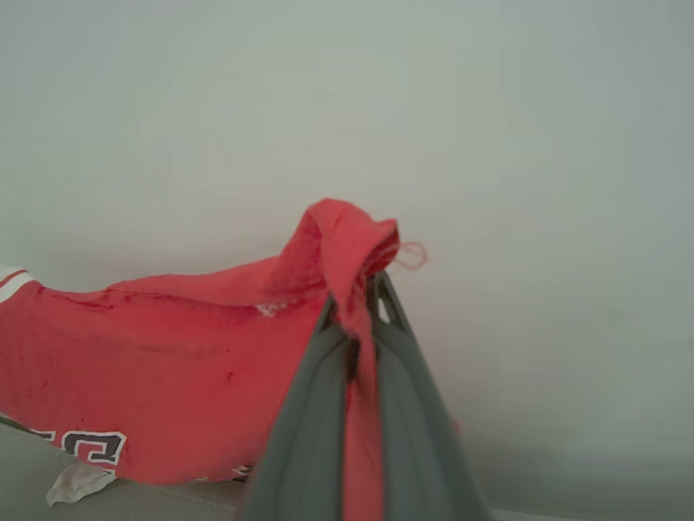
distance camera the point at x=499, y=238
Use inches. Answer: 9.3 inches.
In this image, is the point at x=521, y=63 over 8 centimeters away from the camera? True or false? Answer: True.
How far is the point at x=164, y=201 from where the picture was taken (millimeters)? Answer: 284 millimeters.
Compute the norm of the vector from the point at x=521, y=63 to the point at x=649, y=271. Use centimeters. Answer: 16.2 centimeters.
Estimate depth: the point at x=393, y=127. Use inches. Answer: 8.3 inches.
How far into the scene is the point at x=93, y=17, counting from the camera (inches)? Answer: 8.4 inches.
